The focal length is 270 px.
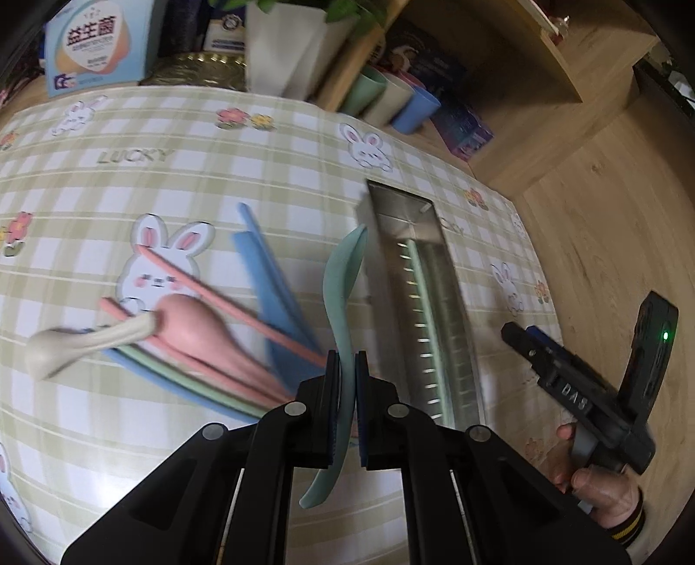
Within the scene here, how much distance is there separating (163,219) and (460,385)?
12.64 inches

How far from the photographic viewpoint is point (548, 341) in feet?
0.682

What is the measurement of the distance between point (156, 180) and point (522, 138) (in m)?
0.683

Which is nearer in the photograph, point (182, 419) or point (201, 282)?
point (182, 419)

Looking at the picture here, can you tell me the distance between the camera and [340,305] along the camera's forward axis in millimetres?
123

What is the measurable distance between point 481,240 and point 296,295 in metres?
0.343

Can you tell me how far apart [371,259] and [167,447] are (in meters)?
0.234

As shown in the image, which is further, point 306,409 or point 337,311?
point 337,311

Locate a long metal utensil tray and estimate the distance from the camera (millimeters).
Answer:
(438,330), 272 millimeters

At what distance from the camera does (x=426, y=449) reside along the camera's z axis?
0.199ft

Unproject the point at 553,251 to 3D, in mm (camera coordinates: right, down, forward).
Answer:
(501, -90, 498)

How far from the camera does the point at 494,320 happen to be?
33.7 cm

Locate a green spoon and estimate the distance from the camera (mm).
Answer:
(343,278), 128 mm

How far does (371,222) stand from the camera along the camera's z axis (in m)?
0.247

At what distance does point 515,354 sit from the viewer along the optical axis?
1.096ft

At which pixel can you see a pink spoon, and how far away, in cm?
[190,330], 15.9 cm

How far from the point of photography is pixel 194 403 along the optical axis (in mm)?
152

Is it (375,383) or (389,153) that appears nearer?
(375,383)

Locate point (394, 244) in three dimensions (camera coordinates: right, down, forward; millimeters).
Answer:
(55, -50, 299)

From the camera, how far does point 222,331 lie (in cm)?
17.6

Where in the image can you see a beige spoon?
(65, 347)
